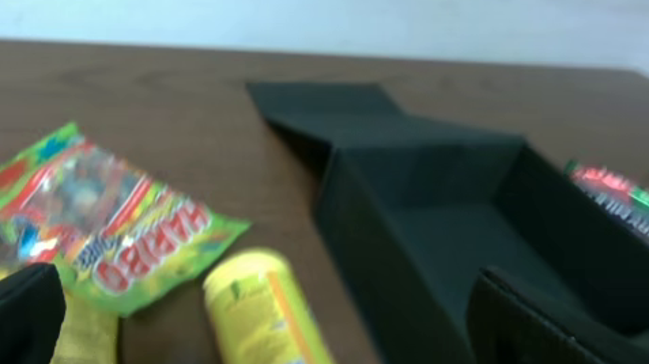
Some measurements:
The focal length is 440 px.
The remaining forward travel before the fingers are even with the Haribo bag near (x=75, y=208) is 19 centimetres.
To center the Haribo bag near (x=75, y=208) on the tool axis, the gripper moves 13 centimetres to the left and 12 centimetres down.
